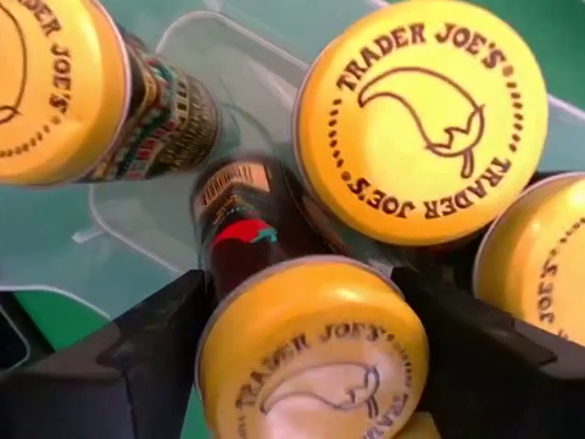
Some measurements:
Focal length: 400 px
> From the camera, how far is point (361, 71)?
7.8 cm
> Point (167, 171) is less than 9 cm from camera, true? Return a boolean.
false
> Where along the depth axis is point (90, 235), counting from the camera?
19.9 cm
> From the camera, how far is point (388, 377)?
8.1 cm
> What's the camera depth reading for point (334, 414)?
8.1 cm
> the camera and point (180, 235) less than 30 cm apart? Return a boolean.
true
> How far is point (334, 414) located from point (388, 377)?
1.3 cm
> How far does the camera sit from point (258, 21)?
18.2 cm
